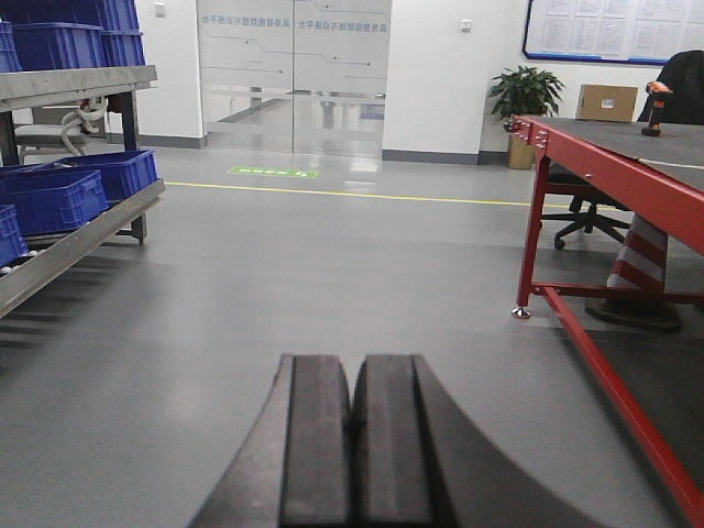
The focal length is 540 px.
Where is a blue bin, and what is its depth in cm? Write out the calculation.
Pixel: (57, 44)
Endpoints: (58, 22), (60, 68)
Size in pixels = √((60 - 58)² + (68 - 22)²) = 46 px
Actual size ≈ 14.6 cm
Depth = focal length · actual size / size in pixels = 540 · 14.6 / 46 = 171.4 cm
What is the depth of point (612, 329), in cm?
222.6
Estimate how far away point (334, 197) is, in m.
4.046
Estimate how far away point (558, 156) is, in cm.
197.2
